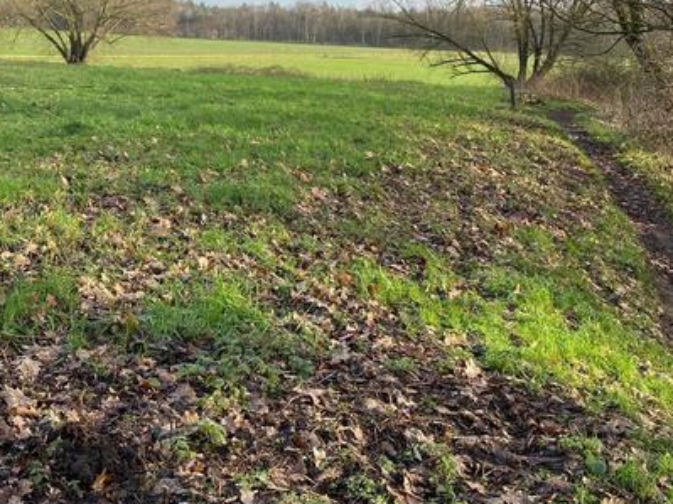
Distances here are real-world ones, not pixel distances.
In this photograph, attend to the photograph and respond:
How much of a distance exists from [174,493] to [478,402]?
249 centimetres

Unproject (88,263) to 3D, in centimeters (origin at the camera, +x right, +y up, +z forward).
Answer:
(-219, -10, 673)

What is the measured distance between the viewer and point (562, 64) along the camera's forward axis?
33751 mm

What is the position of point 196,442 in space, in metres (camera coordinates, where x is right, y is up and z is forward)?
(-0.83, -1.10, 4.62)

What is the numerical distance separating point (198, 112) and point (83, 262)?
9.36m

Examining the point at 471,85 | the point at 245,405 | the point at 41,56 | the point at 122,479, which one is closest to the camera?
the point at 122,479

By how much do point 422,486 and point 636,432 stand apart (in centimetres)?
191

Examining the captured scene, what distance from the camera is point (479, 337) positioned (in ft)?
22.8

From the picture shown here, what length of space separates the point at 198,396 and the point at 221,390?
19 cm

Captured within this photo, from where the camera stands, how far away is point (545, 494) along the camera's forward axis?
4.85 m

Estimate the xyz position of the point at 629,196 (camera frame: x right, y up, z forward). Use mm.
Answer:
(5587, 1116, 15360)

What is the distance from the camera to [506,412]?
19.0 feet

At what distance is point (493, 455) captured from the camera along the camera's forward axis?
521 centimetres

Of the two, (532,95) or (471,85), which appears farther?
(471,85)

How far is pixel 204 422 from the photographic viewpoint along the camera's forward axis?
4.78m

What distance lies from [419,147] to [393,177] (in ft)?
10.2

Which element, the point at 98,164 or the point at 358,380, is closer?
the point at 358,380

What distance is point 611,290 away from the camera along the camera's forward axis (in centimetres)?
927

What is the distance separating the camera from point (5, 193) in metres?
8.08

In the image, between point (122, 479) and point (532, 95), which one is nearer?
point (122, 479)

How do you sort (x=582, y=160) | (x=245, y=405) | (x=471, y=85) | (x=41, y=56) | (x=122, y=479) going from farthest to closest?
1. (x=41, y=56)
2. (x=471, y=85)
3. (x=582, y=160)
4. (x=245, y=405)
5. (x=122, y=479)

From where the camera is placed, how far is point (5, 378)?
490 cm

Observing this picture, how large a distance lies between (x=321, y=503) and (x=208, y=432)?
0.80 m
